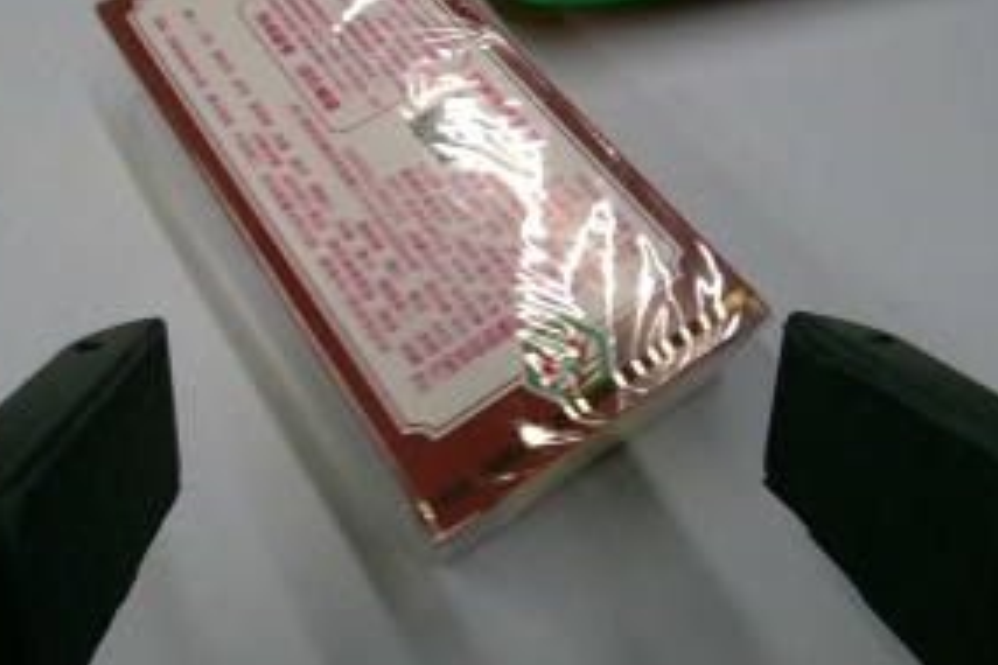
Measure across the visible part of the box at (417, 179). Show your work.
True size ≈ 5.7 cm
Edges: (270, 275), (555, 91)
Size in the image = √((555 - 270)² + (275 - 91)²) = 339 px
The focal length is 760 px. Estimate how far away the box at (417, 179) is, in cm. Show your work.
Depth = focal length · true size / size in the image = 760 · 5.7 / 339 = 12.8 cm
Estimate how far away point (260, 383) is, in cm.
13.8
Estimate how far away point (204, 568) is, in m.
0.125
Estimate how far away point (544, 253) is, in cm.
11.8
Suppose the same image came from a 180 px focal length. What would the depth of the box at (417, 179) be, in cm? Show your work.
Depth = focal length · true size / size in the image = 180 · 5.7 / 339 = 3.0 cm
